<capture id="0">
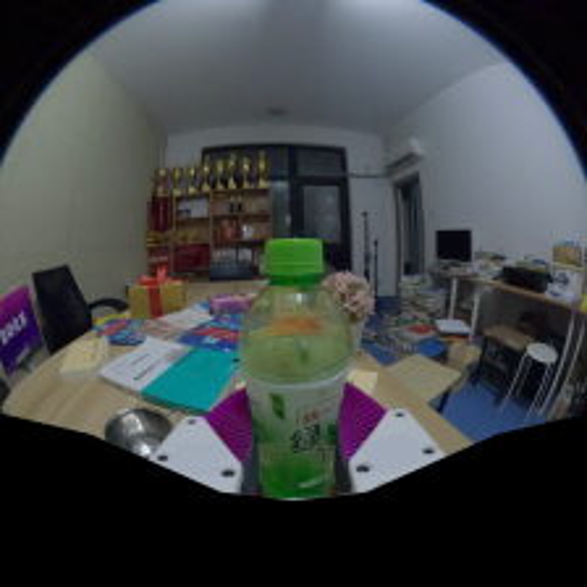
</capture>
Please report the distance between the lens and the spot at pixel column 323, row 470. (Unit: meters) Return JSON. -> {"estimate_m": 0.11}
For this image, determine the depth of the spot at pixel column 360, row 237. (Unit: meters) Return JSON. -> {"estimate_m": 3.56}
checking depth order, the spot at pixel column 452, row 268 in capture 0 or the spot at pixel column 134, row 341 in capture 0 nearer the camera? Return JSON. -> {"estimate": "spot at pixel column 134, row 341 in capture 0"}
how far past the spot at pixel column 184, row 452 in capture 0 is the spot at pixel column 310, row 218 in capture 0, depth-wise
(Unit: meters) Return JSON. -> {"estimate_m": 3.31}
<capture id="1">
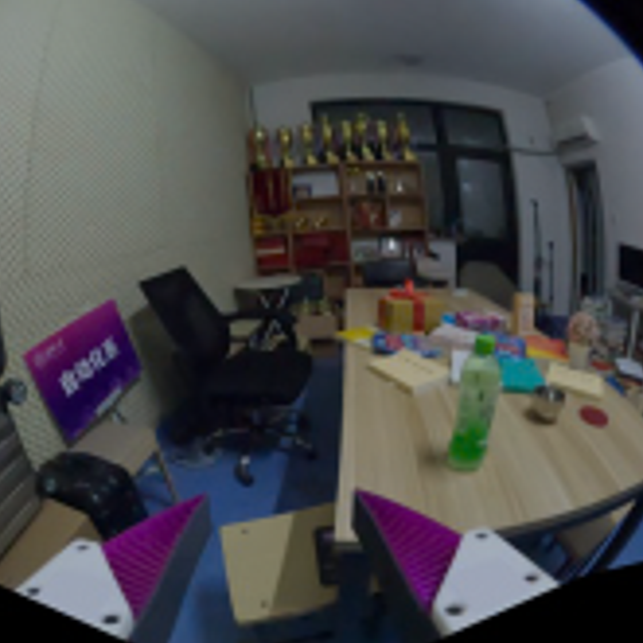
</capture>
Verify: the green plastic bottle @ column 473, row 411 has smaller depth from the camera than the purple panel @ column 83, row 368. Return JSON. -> {"estimate": true}
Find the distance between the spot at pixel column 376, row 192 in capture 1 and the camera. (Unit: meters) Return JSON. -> {"estimate_m": 3.31}
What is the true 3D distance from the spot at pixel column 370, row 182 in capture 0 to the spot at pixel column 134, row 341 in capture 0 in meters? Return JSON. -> {"estimate_m": 3.94}
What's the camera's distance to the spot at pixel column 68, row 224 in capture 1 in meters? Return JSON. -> {"estimate_m": 1.07}
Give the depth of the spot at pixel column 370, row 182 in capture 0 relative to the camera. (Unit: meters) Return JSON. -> {"estimate_m": 3.41}
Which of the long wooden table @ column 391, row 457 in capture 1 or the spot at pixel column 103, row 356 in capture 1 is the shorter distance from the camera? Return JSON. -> {"estimate": "long wooden table @ column 391, row 457 in capture 1"}
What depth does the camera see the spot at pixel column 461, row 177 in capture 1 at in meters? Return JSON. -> {"estimate_m": 3.40}
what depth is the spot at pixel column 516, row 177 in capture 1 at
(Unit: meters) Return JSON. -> {"estimate_m": 3.29}
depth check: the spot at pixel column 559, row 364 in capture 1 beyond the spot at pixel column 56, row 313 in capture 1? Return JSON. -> {"estimate": false}
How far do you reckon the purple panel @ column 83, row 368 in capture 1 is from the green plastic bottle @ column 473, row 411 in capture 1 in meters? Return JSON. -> {"estimate_m": 1.37}
